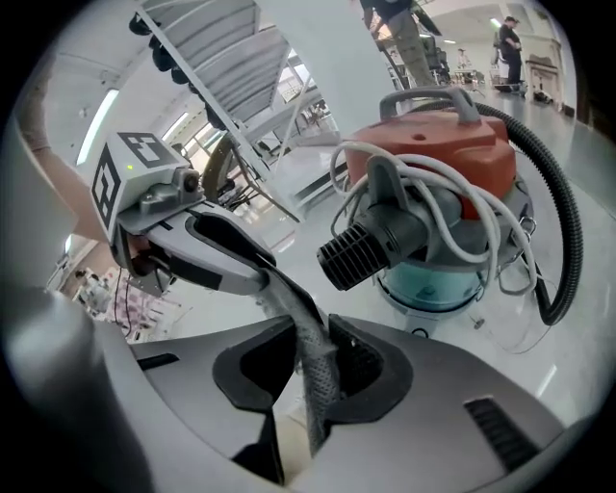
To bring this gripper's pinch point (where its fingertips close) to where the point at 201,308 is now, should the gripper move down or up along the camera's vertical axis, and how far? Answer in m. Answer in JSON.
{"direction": "down", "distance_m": 0.423}

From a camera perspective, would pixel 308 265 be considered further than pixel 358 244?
Yes

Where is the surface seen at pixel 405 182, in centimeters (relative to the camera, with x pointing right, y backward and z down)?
(7.2, -9.8, -4.9)

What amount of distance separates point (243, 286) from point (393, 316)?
0.434m

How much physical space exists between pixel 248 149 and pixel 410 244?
31.79 inches

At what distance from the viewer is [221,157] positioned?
0.554m

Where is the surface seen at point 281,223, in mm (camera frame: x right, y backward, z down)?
(-239, -1048, -160)

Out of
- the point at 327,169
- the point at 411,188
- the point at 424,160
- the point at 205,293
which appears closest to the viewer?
the point at 424,160

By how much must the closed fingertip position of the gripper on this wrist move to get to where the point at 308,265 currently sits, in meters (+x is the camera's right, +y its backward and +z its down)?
(-0.019, -0.569, 0.040)

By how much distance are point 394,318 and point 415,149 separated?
1.412 ft

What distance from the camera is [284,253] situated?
2.686ft

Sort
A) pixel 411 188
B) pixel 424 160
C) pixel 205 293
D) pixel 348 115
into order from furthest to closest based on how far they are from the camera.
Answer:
pixel 205 293 → pixel 348 115 → pixel 411 188 → pixel 424 160

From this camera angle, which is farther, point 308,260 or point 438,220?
point 308,260

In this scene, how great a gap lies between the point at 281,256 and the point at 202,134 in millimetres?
5733

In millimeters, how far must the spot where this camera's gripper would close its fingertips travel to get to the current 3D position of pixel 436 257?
141

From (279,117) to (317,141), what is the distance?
0.954 m

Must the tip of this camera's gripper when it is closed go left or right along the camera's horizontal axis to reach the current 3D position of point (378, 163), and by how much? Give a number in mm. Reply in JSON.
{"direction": "right", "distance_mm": 52}

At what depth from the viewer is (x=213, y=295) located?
2.987ft

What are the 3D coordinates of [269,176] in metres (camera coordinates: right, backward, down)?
(-0.240, -0.713, -0.367)

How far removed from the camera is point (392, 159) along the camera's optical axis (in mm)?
93

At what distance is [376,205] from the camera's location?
12.1 cm

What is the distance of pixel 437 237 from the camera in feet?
0.360

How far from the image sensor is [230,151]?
1.944ft

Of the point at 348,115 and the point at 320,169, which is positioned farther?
the point at 320,169

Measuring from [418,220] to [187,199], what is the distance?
21.4 cm

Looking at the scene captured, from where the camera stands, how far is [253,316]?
2.052 ft

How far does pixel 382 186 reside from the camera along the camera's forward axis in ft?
0.346
